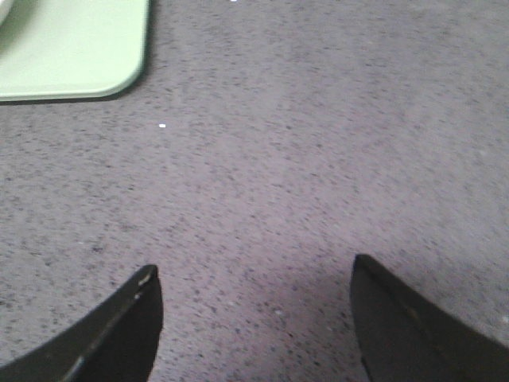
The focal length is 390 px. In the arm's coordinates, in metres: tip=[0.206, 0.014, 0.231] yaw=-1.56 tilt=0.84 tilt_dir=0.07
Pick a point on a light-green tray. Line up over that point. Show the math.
Light-green tray: at (66, 48)
Going straight down, the gripper lands at: (276, 337)
Error right in the image ≈ -0.167 m
Error up in the image ≈ 0.227 m
Image right, in the arm's axes = (cos(yaw), sin(yaw)) = (cos(-1.56), sin(-1.56)) = (0.011, -1.000)
Image up, in the arm's axes = (-sin(yaw), cos(yaw)) = (1.000, 0.011)
Move = error right × image right + error up × image up = -0.167 × (0.011, -1.000) + 0.227 × (1.000, 0.011) = (0.225, 0.169) m
Target = tip + move = (0.206, 0.014) + (0.225, 0.169) = (0.431, 0.183) m
Length of the move = √(0.225² + 0.169²) = 0.281 m
Lined up before the move (within 0.02 m)? 0.281 ≥ 0.02, so no
